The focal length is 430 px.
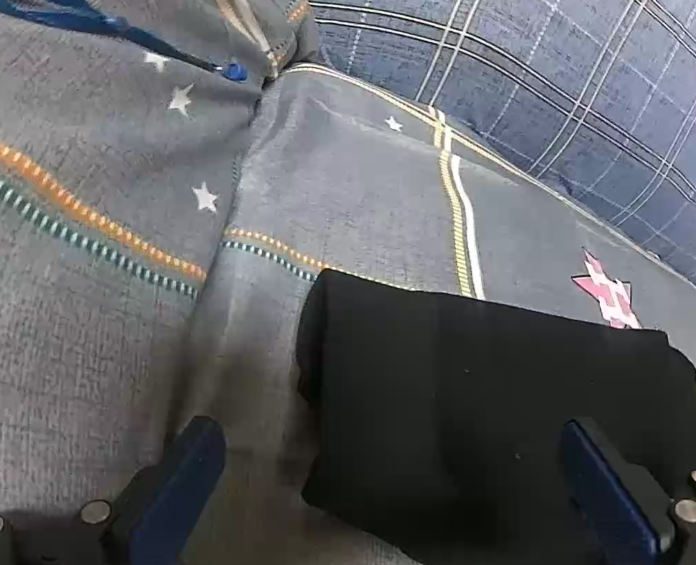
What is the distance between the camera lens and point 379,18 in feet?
1.035

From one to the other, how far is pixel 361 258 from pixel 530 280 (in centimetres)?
13.1

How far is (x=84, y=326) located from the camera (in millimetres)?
108

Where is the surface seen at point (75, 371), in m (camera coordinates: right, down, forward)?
(-0.078, 0.024, 0.100)

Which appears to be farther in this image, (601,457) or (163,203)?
(163,203)

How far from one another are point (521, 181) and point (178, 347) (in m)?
0.341

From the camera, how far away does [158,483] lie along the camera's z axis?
0.079 m

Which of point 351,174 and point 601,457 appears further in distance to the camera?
point 351,174

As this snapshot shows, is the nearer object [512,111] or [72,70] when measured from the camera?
[72,70]

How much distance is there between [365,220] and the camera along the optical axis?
25.2cm

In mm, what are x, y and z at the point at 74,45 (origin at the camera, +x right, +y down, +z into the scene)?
(-100, -84, 111)

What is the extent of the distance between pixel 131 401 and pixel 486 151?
14.45 inches

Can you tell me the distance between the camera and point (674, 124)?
369 millimetres

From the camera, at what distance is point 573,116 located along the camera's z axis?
372 mm

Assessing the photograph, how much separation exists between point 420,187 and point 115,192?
21.2 centimetres

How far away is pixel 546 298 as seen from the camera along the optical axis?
27.6 cm

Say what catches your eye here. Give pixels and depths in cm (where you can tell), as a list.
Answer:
- pants (488, 428)
- blue plaid quilt (571, 27): 31.2 cm

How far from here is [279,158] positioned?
254 millimetres
